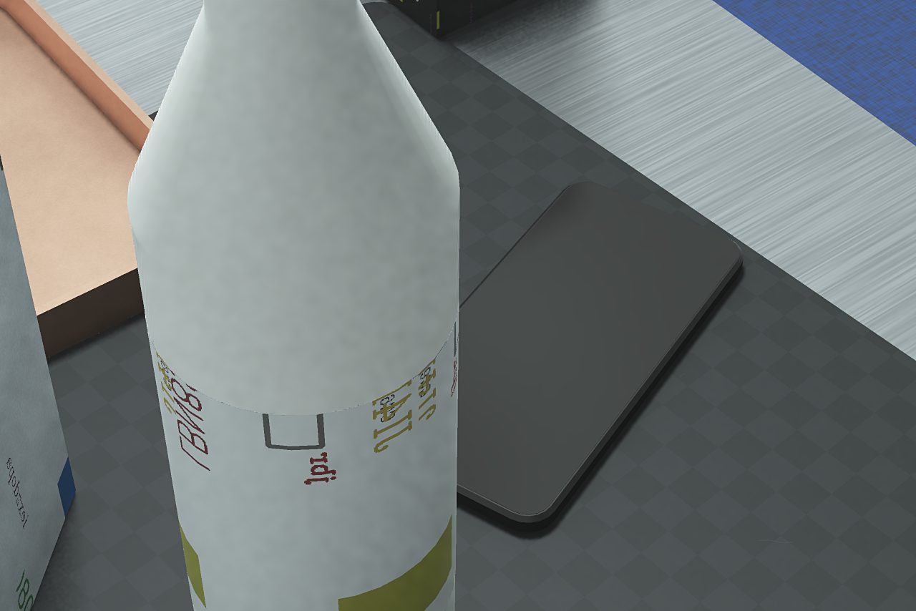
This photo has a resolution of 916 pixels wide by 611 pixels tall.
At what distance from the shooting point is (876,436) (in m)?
0.613

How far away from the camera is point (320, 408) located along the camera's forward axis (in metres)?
0.418

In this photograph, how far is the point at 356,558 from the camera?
462 millimetres

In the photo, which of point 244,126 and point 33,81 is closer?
point 244,126

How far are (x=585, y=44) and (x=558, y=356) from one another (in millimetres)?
187

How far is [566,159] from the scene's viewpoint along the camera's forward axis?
70.9 cm

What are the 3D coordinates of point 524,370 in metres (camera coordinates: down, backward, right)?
(0.022, -0.621, 0.022)

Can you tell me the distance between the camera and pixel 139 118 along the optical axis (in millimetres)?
691

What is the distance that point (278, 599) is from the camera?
0.472 meters

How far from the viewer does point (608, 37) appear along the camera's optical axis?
0.765m

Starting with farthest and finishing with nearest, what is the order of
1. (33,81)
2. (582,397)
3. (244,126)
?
(33,81) > (582,397) > (244,126)

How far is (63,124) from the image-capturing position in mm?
717

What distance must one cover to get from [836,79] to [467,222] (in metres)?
1.122

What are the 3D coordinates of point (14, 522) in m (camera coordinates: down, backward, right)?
(0.064, -0.536, -0.130)

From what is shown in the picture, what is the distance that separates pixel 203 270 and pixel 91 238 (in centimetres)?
28.9

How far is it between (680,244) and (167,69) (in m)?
0.228

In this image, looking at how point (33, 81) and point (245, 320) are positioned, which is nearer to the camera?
point (245, 320)

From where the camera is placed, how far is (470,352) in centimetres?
62.6

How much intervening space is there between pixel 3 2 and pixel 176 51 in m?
0.078

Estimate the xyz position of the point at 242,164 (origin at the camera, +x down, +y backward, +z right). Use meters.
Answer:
(-0.029, -0.382, -0.045)

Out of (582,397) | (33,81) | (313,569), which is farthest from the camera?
(33,81)

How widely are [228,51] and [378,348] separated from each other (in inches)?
3.04

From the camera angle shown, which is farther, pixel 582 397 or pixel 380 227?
pixel 582 397
